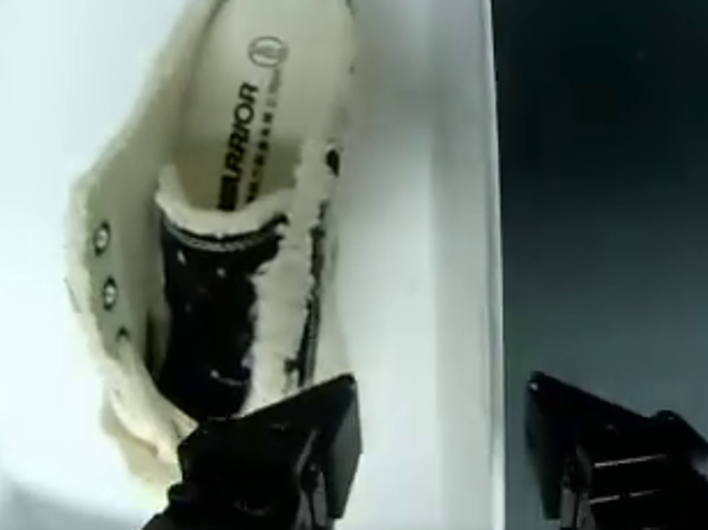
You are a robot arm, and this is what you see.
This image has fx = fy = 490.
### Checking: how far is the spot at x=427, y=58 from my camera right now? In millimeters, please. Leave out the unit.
198

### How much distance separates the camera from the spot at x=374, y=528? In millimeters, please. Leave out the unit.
230

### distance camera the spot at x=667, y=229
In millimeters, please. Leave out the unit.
198

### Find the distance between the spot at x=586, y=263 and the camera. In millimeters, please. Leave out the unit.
204

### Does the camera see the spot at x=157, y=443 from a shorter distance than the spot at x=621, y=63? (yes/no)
yes

